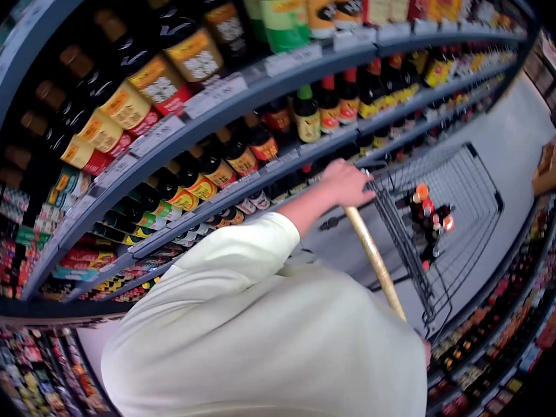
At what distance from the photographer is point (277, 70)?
29.1 centimetres

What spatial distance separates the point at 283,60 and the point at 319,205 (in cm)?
26.0

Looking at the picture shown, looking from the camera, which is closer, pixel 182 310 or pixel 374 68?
pixel 182 310

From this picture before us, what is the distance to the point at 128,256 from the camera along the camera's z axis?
2.131 ft

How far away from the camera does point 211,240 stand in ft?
0.947

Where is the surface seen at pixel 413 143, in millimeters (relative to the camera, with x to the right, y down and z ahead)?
(862, -403, 1102)

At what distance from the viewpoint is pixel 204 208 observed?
2.060 feet

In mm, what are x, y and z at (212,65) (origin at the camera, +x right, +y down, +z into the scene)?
(-92, -202, 240)

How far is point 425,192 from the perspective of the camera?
0.790 meters

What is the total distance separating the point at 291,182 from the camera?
79.4cm

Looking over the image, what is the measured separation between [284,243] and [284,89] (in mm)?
267

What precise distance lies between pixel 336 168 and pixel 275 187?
0.398 meters

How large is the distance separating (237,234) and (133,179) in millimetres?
238

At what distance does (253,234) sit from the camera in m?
0.319

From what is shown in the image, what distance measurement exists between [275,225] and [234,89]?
0.750 ft

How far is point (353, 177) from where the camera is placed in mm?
407

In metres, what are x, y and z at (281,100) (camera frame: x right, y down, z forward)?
(0.010, -0.281, 0.507)

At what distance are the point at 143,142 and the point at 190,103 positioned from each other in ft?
0.339

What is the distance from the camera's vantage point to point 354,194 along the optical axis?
1.323ft
